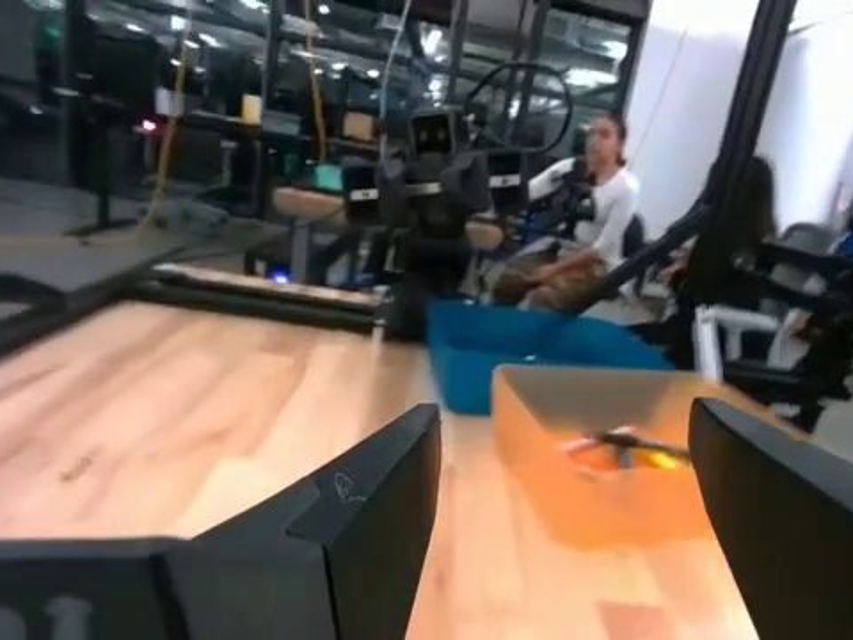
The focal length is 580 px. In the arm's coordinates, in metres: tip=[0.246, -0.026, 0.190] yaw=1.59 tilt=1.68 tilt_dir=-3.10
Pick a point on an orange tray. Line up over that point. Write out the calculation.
Orange tray: pixel (621, 480)
Going straight down, the gripper lands: below the image
Offset right in the image ≈ 0.095 m
Offset up in the image ≈ 0.251 m
Image right, in the arm's axes = (cos(yaw), sin(yaw)) = (cos(1.59), sin(1.59)) = (-0.019, 1.000)
Image up, in the arm's axes = (-sin(yaw), cos(yaw)) = (-1.000, -0.019)
Move = offset right · image right + offset up · image up = 0.095 · (-0.019, 1.000) + 0.251 · (-1.000, -0.019) = (-0.253, 0.090) m
New position = tip + move = (0.246, -0.026) + (-0.253, 0.090) = (-0.007, 0.064) m
Distance to move = √((-0.253)² + 0.090²) = 0.269 m
Already lined up (within 0.02 m)? 0.269 ≥ 0.02, so no
